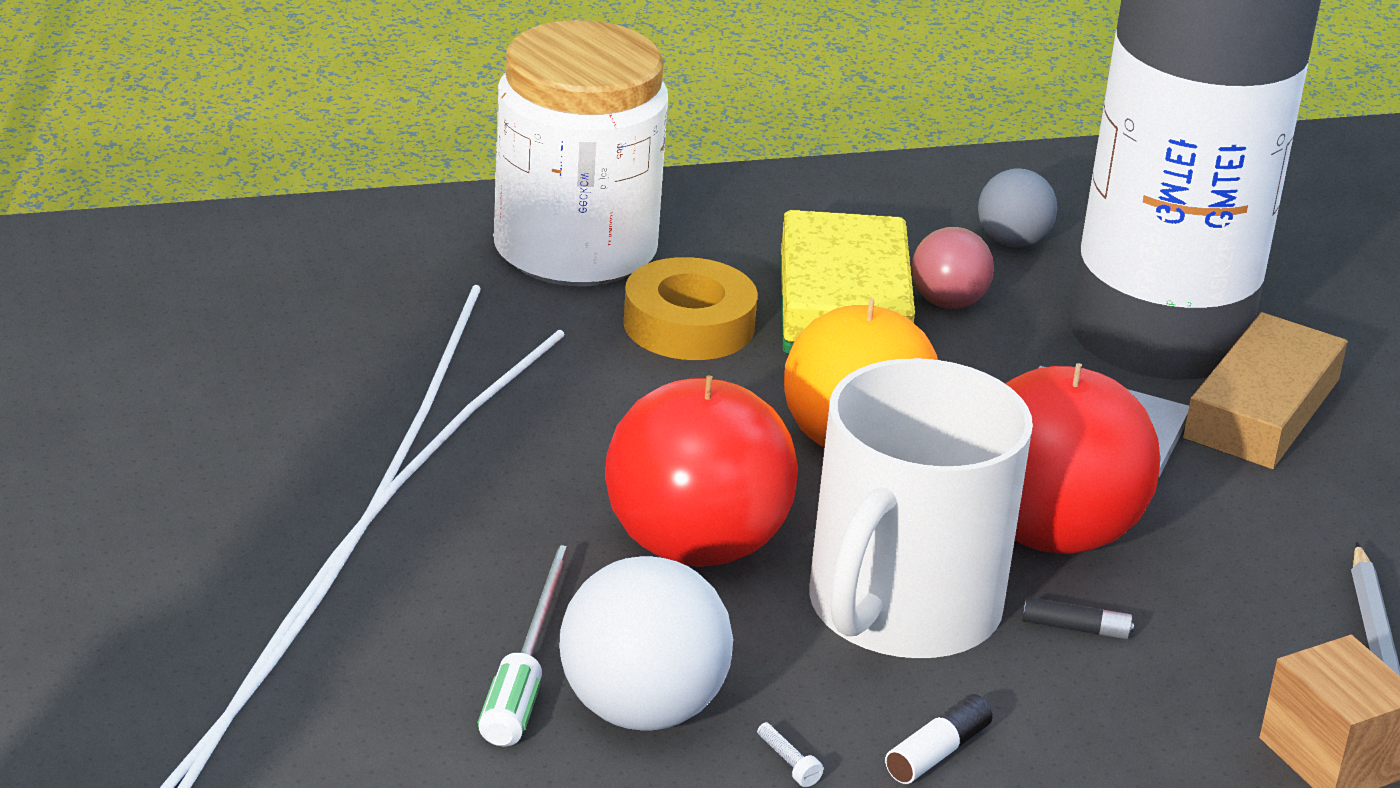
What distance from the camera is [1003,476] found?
3.653ft

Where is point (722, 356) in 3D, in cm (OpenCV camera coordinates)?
(1.1, -1.8, 133.1)

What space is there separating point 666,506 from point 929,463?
0.389ft

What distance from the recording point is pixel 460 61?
297.7 centimetres

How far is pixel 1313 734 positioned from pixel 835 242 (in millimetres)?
389

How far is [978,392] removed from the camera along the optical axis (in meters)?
1.16

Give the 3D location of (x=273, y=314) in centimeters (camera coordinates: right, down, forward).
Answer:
(-20.1, -3.7, 133.6)

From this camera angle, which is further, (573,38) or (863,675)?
(573,38)

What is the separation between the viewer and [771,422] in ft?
3.83

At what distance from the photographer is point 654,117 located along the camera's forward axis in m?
1.34

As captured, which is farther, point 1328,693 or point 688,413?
point 688,413

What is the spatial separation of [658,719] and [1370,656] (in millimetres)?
280

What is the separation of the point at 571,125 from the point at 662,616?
0.34 m

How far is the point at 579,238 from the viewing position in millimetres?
1355

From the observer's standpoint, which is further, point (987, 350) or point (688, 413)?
point (987, 350)

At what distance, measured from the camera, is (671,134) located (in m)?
2.87

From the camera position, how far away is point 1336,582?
1213 mm
